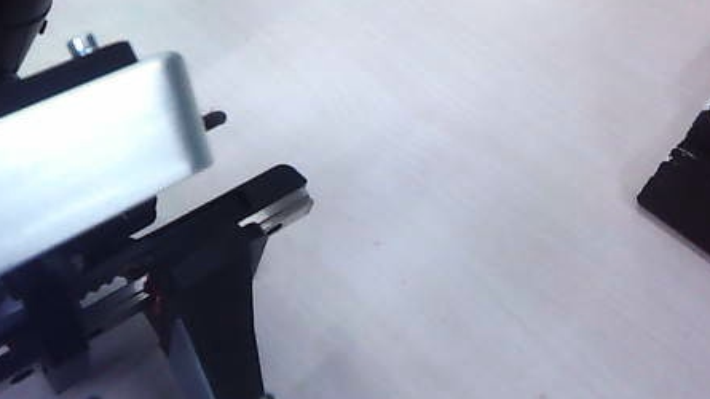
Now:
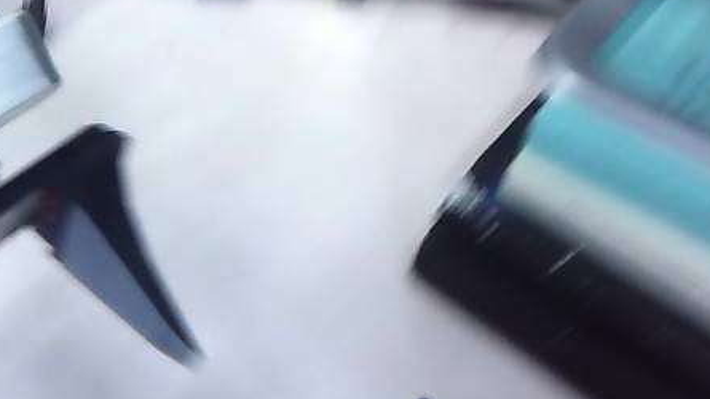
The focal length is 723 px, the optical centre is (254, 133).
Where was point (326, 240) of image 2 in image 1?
[511, 151]
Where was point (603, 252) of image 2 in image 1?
out of view
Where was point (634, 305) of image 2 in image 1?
out of view
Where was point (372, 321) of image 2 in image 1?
[579, 261]
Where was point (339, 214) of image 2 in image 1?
[528, 120]
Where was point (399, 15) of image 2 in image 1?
out of view
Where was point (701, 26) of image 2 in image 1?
out of view
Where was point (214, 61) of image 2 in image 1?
out of view
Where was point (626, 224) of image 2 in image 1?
out of view
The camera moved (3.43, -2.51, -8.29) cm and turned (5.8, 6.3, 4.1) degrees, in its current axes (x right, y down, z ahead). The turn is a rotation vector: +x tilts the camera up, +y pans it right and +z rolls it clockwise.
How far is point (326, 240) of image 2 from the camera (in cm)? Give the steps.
Same point in image 1: (511, 151)
Lens distortion: small
Without the rotation = (511, 151) rotated by (-5.8, -6.3, -4.1) degrees = (429, 208)
Disparity in x = 429 - 326 = 103 px
Pixels from centre = 429 - 254 = 175 px
Depth = (focal length * move right - pixels from centre * move ahead) / disparity = (723 * 3.43 - 175 * (-8.29)) / 103 = (2479.89 - (-1450.75)) / 103 = 3930.64 / 103 = 38.2 cm
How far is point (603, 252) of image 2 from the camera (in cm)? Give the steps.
Same point in image 1: out of view, so can't triangulate
Depth: about 31.2 cm
